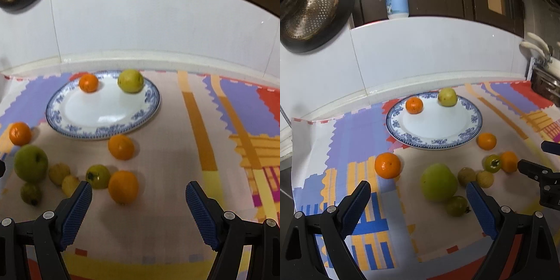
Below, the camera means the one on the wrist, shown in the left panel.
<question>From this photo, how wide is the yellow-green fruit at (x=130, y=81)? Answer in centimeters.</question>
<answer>5 centimetres</answer>
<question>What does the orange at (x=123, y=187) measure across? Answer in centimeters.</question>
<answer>3 centimetres</answer>
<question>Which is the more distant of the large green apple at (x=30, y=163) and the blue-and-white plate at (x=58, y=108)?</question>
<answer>The blue-and-white plate</answer>
